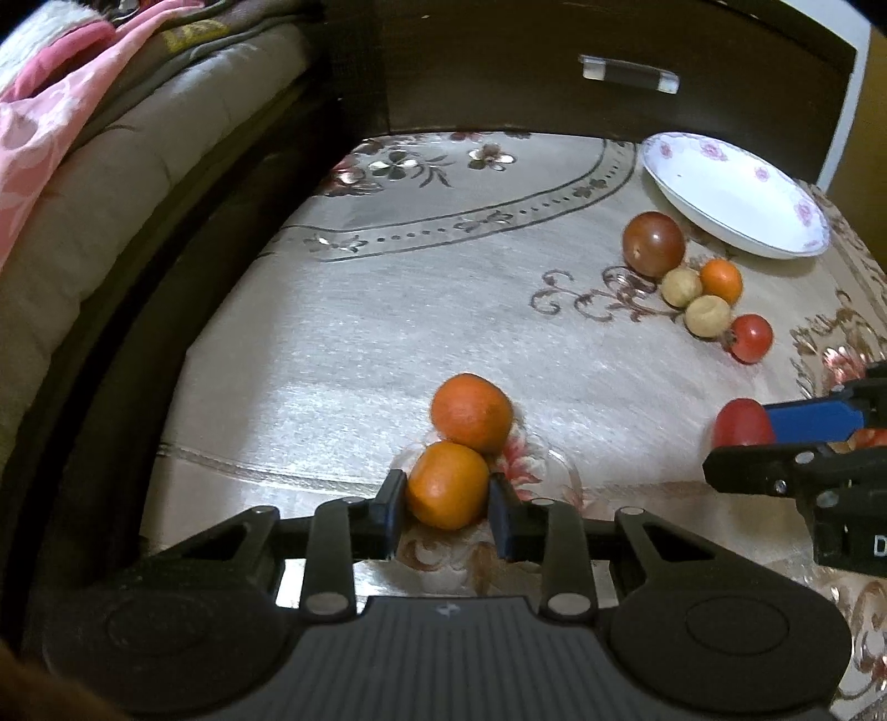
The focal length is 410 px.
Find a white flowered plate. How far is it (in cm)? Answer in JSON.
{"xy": [740, 198], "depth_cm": 28.1}
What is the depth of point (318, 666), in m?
0.044
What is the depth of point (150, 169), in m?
0.144
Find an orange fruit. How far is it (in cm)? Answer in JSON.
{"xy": [448, 479], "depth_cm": 13.9}
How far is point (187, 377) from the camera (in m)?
0.182
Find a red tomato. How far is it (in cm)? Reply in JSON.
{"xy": [743, 421], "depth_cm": 12.8}
